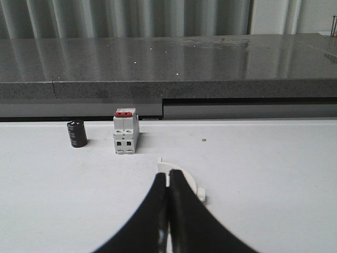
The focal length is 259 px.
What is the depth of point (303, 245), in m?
0.296
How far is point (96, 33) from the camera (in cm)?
101.3
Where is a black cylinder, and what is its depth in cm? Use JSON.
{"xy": [76, 134], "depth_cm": 48.5}
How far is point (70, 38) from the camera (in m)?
1.013
